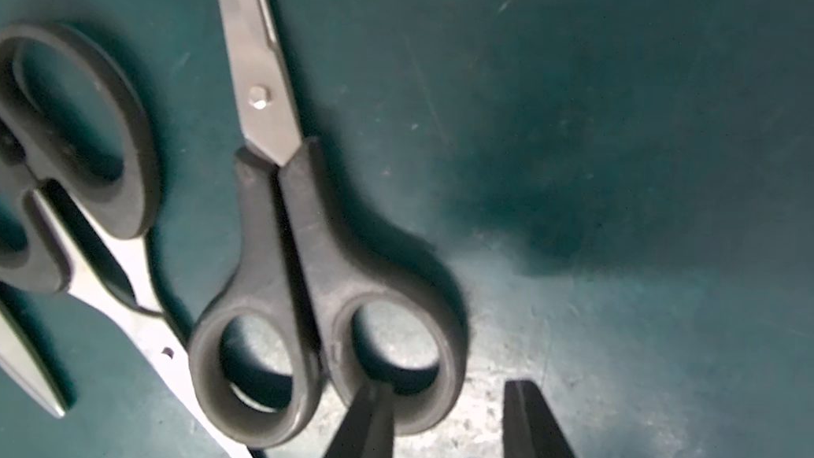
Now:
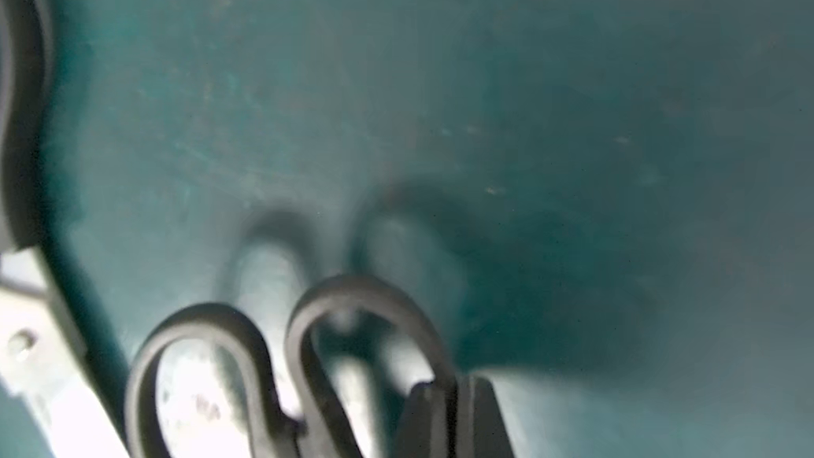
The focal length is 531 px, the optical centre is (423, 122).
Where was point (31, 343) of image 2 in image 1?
out of view
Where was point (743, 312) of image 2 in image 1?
out of view
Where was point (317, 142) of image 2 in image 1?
out of view
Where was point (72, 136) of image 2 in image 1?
out of view
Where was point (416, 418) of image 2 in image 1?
on the gripper
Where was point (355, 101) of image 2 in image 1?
out of view
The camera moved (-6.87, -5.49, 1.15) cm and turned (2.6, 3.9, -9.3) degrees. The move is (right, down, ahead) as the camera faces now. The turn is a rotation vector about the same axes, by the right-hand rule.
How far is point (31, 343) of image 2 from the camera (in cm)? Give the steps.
Same point in image 1: out of view, so can't triangulate
Estimated depth ≈ 10.7 cm
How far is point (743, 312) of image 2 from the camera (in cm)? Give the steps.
Same point in image 1: out of view, so can't triangulate
Estimated depth ≈ 9.9 cm
